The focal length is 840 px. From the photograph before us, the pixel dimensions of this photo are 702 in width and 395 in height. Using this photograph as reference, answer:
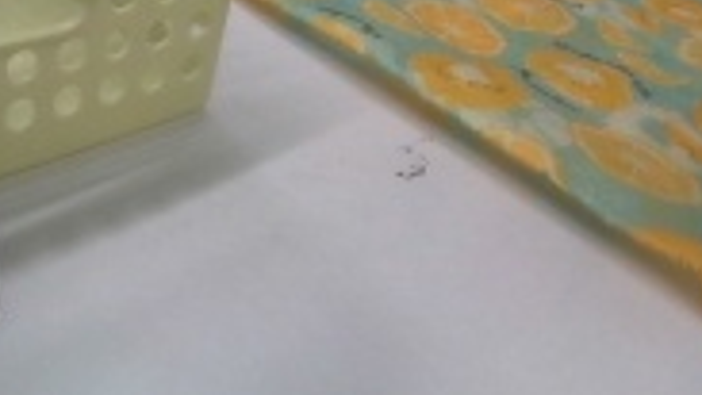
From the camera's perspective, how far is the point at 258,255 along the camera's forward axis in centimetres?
23.4

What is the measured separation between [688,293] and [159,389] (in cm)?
16.2

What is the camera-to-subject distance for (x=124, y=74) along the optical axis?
0.786 ft

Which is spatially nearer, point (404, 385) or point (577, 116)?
point (404, 385)

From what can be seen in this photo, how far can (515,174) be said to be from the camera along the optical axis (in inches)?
11.55

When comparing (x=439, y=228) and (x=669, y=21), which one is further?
(x=669, y=21)

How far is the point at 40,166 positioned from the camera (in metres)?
0.240

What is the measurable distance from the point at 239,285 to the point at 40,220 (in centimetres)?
5.8

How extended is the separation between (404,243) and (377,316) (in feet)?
0.108

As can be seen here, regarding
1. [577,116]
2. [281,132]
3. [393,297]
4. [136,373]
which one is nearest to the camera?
[136,373]

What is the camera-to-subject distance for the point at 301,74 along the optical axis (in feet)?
1.039

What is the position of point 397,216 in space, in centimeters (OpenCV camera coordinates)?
(1.4, 0.6, 26.1)

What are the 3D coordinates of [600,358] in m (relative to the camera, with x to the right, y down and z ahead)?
(0.066, 0.042, 0.233)

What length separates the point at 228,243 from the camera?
235 millimetres

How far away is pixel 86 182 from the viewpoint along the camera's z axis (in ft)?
0.789

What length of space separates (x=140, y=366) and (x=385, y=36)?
0.654 ft

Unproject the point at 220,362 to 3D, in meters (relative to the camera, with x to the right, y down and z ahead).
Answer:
(-0.032, 0.039, 0.202)

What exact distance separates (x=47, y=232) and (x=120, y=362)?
0.159ft

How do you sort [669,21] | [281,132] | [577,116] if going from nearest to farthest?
[281,132] < [577,116] < [669,21]

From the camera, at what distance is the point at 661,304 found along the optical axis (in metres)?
0.256

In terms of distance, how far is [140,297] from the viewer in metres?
0.211

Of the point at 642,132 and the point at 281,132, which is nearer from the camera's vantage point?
the point at 281,132

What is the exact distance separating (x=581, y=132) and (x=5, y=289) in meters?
0.213
